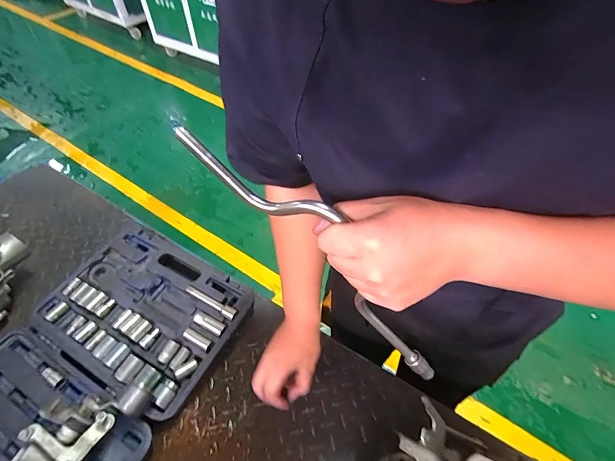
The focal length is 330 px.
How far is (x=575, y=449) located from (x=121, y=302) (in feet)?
4.90

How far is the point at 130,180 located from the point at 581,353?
2.49 meters

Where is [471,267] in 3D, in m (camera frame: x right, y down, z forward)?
(0.131, 0.030, 0.262)

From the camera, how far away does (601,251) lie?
0.824ft

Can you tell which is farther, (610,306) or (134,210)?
(134,210)

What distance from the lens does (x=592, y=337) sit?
57.10 inches

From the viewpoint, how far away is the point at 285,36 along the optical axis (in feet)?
0.79

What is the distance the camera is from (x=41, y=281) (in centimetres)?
73.7

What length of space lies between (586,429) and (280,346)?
4.392 feet

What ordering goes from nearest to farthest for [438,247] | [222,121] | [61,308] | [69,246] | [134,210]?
[438,247] → [61,308] → [69,246] → [134,210] → [222,121]

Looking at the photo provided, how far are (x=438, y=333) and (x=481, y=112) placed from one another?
40.3 centimetres

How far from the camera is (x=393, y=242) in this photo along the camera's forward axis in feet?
0.80

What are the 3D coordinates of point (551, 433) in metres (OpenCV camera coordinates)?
(0.857, 0.712, 1.151)

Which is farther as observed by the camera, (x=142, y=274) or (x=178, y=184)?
(x=178, y=184)

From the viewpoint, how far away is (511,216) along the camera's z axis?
25.7 centimetres

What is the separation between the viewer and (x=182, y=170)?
2062 mm

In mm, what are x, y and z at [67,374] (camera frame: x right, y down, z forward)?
(-431, 258, 589)

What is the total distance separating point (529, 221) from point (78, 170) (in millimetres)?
2547

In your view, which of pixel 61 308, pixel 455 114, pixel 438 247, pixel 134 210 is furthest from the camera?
pixel 134 210

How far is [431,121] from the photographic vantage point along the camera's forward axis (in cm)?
24.2

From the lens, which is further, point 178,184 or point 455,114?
point 178,184

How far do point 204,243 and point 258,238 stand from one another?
282 millimetres

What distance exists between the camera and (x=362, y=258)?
24.9 cm
